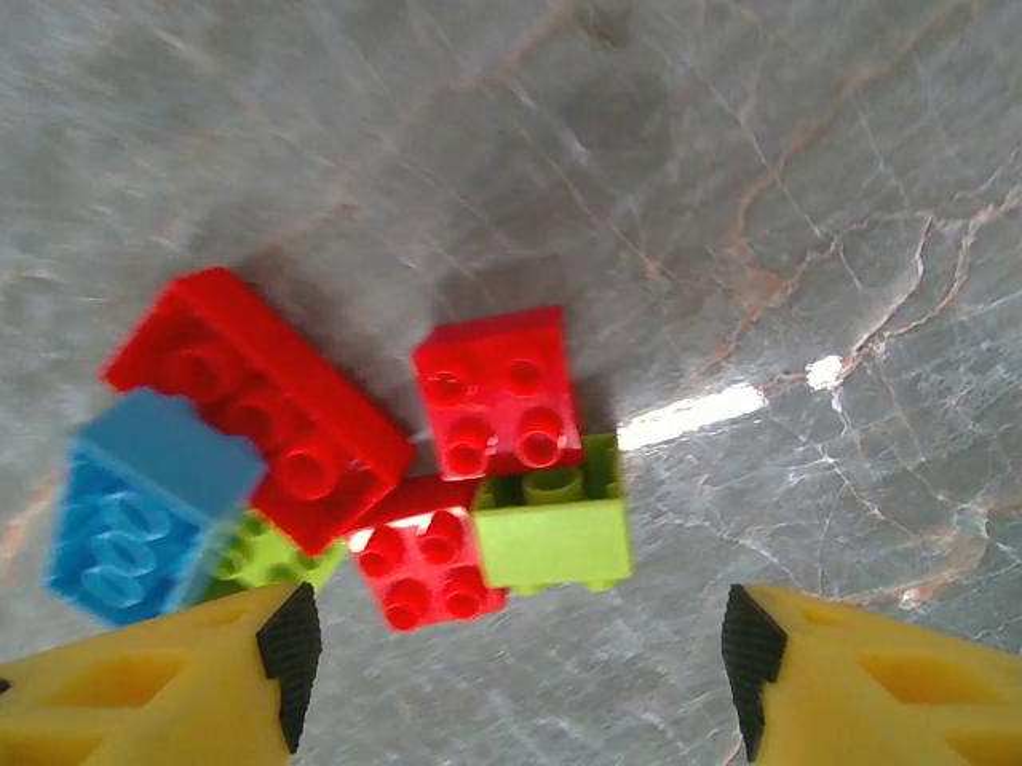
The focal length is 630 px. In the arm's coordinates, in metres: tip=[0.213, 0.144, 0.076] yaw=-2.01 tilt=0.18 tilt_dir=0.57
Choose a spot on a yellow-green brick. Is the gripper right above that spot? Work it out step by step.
Yellow-green brick: pixel (551, 527)
Spot straight below the gripper: (546, 492)
Error right in the picture: about 0.001 m
Error up in the picture: about -0.007 m
Picture right, in the arm's axes = (cos(yaw), sin(yaw)) = (cos(-2.01), sin(-2.01)) = (-0.425, -0.905)
Picture up, in the arm's axes = (-sin(yaw), cos(yaw)) = (0.905, -0.425)
Move = error right * picture right + error up * picture up = 0.001 * (-0.425, -0.905) + (-0.007) * (0.905, -0.425) = (-0.007, 0.002) m
Goal = tip + move = (0.213, 0.144) + (-0.007, 0.002) = (0.206, 0.146) m
Length of the move = sqrt((-0.007)^2 + 0.002^2) = 0.007 m
Lined up (within 0.02 m)? 0.007 < 0.02, so yes
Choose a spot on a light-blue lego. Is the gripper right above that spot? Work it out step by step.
Light-blue lego: pixel (157, 487)
Spot straight below the gripper: (546, 492)
Error right in the picture: about -0.073 m
Error up in the picture: about 0.004 m
Picture right, in the arm's axes = (cos(yaw), sin(yaw)) = (cos(-2.01), sin(-2.01)) = (-0.425, -0.905)
Picture up, in the arm's axes = (-sin(yaw), cos(yaw)) = (0.905, -0.425)
Move = error right * picture right + error up * picture up = -0.073 * (-0.425, -0.905) + 0.004 * (0.905, -0.425) = (0.035, 0.064) m
Goal = tip + move = (0.213, 0.144) + (0.035, 0.064) = (0.248, 0.208) m
Length of the move = sqrt(0.035^2 + 0.064^2) = 0.073 m
Lined up (within 0.02 m)? 0.073 >= 0.02, so no
